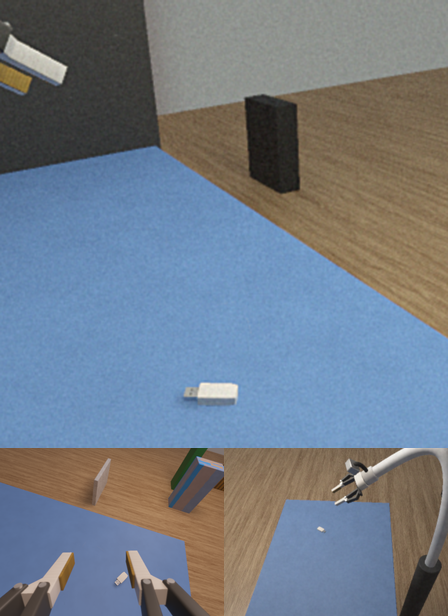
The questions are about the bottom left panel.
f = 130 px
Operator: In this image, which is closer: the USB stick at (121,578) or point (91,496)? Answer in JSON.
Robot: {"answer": "USB stick at (121,578)"}
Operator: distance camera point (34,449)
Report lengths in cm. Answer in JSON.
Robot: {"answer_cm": 204.9}
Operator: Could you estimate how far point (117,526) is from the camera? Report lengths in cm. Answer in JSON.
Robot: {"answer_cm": 49.4}
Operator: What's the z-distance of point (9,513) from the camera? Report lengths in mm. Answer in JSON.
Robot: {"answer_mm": 441}
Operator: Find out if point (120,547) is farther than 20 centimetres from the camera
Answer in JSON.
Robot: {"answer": true}
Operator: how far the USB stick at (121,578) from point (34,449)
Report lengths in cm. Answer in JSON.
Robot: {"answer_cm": 254.5}
